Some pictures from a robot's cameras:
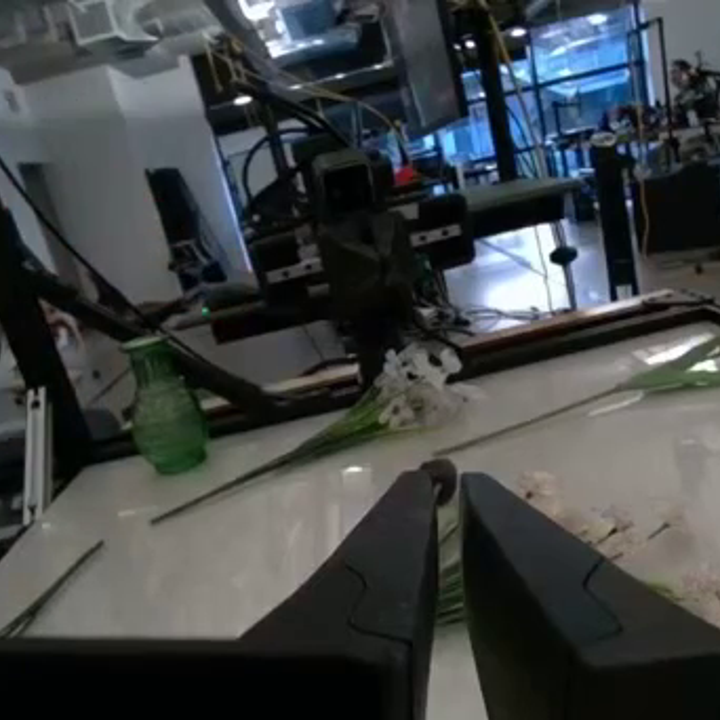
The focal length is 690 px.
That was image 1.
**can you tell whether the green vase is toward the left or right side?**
left

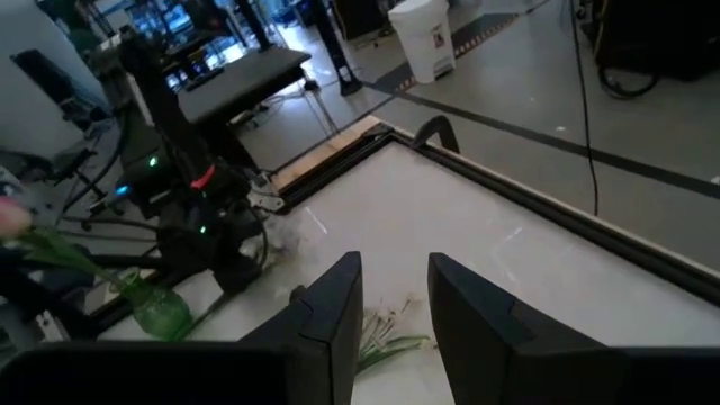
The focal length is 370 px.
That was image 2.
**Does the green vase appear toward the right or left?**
left

